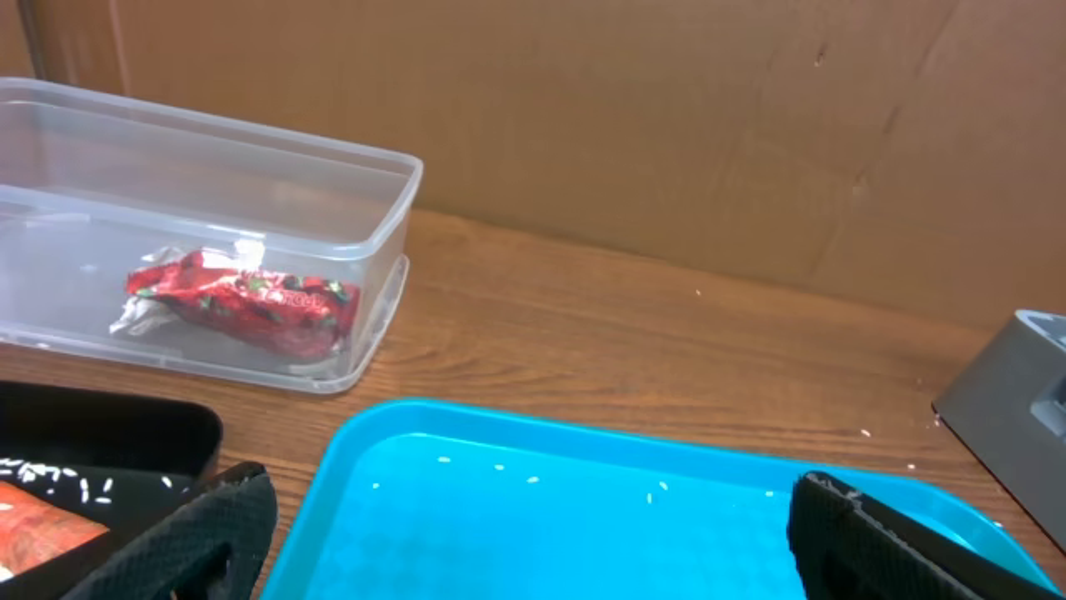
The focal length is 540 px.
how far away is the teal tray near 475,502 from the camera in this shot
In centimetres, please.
29.0 cm.
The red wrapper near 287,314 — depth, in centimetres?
30.5 cm.
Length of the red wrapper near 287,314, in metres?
0.121 m.
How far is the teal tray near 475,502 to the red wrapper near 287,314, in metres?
0.148 m.
